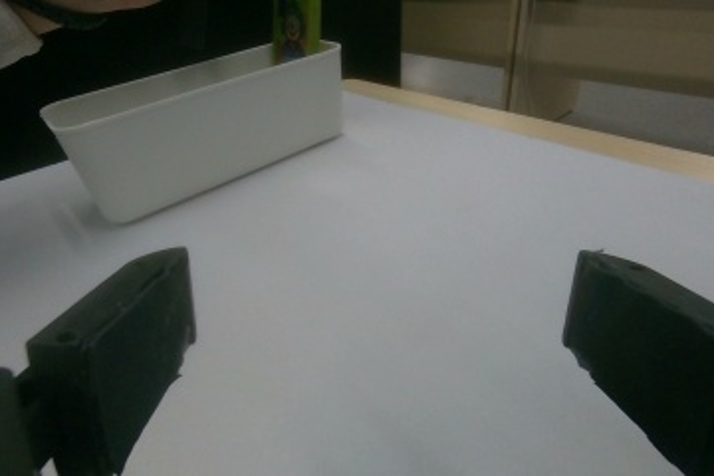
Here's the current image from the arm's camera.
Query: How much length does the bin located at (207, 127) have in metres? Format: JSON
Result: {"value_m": 0.256}
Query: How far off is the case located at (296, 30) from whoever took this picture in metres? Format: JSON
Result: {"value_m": 0.446}
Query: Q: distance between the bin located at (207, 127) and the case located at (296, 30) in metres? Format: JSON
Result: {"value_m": 0.154}
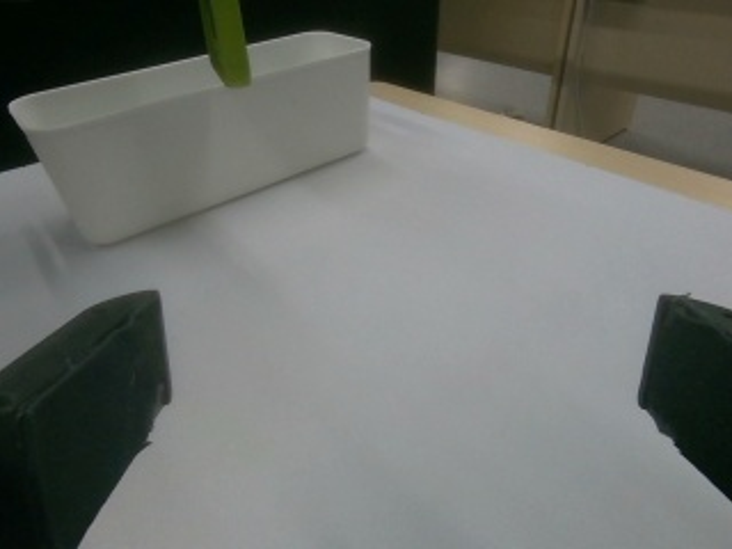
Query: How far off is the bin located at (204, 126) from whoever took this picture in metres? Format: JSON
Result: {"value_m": 0.363}
